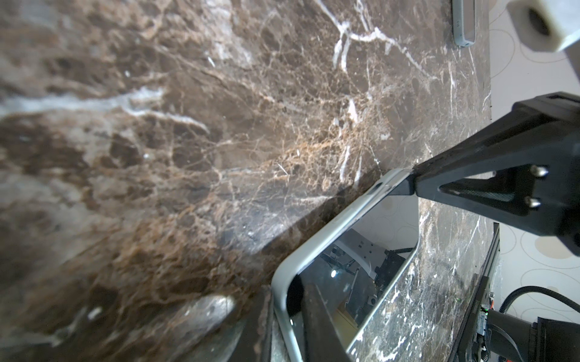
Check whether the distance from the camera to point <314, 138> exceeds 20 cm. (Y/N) N
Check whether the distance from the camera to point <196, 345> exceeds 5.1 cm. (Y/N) Y
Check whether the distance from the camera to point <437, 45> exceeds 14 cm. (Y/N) Y
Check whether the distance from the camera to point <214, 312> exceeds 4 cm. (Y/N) Y
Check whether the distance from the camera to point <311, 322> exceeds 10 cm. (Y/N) N
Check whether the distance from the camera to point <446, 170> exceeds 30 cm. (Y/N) N
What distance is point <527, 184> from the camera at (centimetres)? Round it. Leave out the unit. 13
